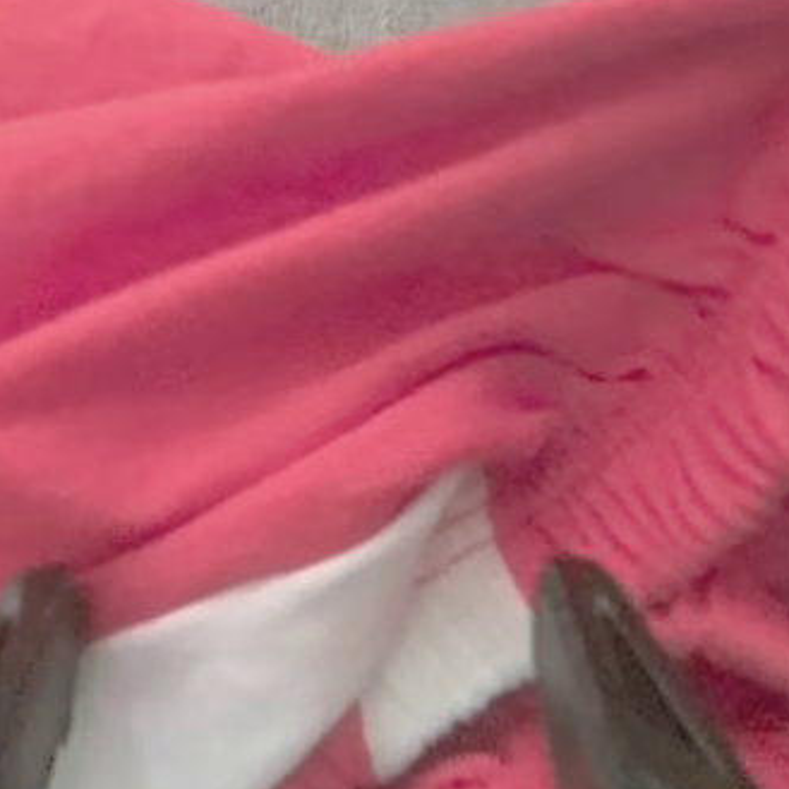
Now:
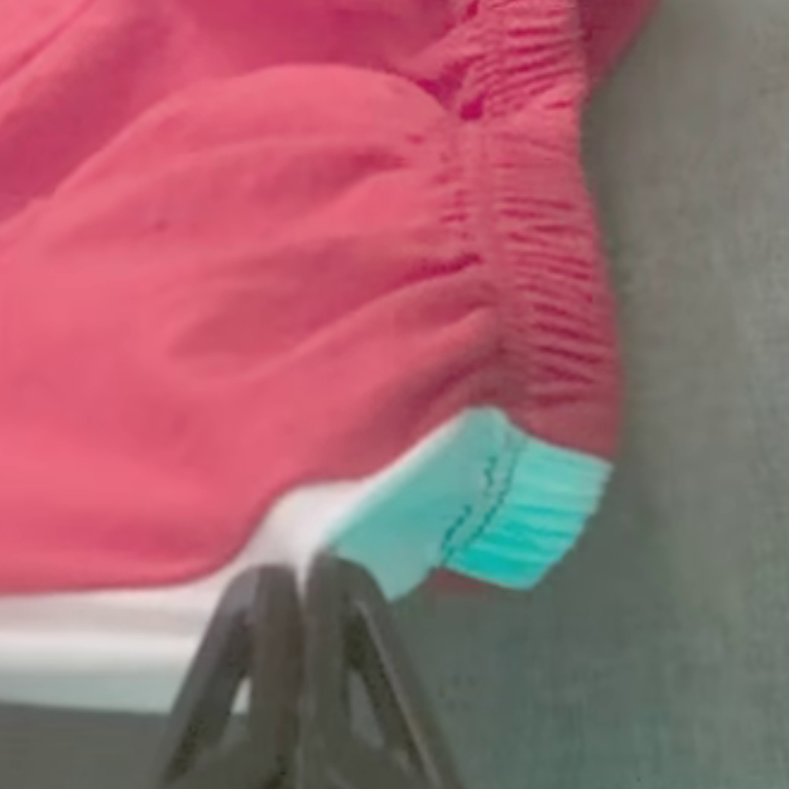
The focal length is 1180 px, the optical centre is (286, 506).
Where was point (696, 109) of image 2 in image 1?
hidden
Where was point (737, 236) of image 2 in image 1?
hidden
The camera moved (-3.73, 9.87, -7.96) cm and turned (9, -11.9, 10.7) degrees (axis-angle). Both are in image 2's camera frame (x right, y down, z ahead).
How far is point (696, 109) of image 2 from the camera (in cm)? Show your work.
Match in image 1: hidden, so can't triangulate
Depth ≈ 23.3 cm
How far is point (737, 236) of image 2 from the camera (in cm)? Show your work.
Match in image 1: hidden, so can't triangulate
Depth ≈ 21.5 cm
